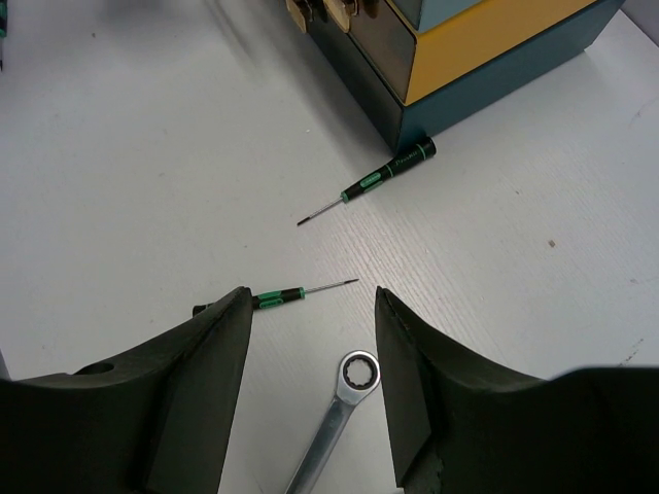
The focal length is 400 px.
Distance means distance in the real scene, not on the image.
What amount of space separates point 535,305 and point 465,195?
116 millimetres

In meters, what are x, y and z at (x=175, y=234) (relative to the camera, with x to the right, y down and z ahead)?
(-0.148, -0.018, 0.385)

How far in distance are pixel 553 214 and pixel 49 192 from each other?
1.610ft

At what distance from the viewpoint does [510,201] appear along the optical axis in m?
0.372

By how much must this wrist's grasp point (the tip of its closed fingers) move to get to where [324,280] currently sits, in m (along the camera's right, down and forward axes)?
(0.002, 0.008, 0.215)

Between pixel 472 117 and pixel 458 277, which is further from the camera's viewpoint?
pixel 472 117

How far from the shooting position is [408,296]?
35.6cm

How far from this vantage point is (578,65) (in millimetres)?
403

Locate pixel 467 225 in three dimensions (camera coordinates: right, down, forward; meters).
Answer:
(0.126, -0.025, 0.369)

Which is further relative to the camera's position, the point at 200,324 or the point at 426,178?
the point at 426,178

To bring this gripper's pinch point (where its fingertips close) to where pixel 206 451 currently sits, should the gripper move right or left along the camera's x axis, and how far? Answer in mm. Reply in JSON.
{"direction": "left", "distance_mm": 23}

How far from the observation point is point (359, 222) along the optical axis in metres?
0.376

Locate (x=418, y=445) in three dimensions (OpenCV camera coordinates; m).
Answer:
(0.018, 0.038, 0.080)

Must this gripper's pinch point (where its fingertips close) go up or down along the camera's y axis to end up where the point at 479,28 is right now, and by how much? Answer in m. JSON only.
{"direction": "up", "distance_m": 0.166}

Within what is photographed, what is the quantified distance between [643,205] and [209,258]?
40.2cm

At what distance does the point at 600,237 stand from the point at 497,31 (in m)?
0.205

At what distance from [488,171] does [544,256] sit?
0.307 ft

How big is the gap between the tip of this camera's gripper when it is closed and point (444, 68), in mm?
221

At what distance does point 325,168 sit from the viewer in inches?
15.43

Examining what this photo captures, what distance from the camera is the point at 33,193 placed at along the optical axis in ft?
1.329

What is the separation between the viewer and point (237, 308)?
127 mm

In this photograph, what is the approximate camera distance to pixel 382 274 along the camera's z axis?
36.3 centimetres

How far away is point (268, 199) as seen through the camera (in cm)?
38.8

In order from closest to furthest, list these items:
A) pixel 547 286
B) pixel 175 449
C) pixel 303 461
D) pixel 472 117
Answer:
pixel 175 449
pixel 303 461
pixel 547 286
pixel 472 117

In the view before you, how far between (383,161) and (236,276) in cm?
17.8

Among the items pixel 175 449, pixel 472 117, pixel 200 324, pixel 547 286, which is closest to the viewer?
pixel 175 449
